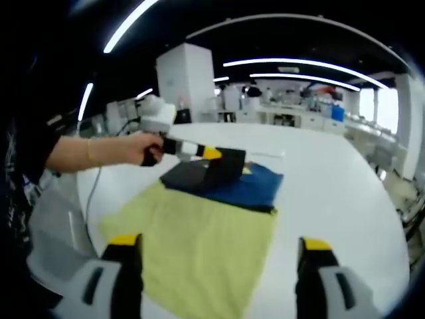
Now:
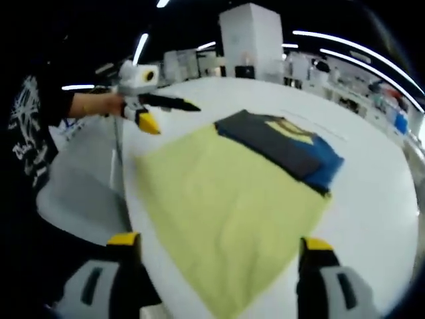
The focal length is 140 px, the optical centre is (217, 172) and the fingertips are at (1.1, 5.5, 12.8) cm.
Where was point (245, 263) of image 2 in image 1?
[221, 290]
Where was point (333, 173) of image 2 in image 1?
[275, 191]
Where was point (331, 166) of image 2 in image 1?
[271, 185]
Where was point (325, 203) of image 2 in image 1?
[272, 220]
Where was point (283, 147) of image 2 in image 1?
[224, 184]
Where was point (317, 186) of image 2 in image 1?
[262, 207]
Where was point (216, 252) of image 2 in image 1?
[193, 285]
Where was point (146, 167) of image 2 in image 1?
[110, 229]
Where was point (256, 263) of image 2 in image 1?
[231, 286]
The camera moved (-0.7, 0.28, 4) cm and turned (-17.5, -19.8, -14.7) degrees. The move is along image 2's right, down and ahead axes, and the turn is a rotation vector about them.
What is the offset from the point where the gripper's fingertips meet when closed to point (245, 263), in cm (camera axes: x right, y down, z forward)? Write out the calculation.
Same point in image 1: (221, 290)
Lens distortion: too large to triangulate
Depth by eye ≈ 13.8 cm
Right of the camera ≈ 3.3 cm
Down from the camera ≈ 10.9 cm
Offset = (right, down, depth) - fingertips = (3.3, 10.9, 13.8) - (1.1, 5.5, 12.8) = (2.2, 5.4, 1.0) cm
Is that point where the fingertips would close? no
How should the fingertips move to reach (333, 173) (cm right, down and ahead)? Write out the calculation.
Same point in image 1: (275, 191)
Lens distortion: too large to triangulate
Depth by eye ≈ 20.6 cm
Right of the camera ≈ 22.8 cm
Down from the camera ≈ 0.3 cm
Offset = (right, down, depth) - fingertips = (22.8, 0.3, 20.6) - (1.1, 5.5, 12.8) = (21.7, -5.2, 7.8) cm
Is that point where the fingertips would close? no
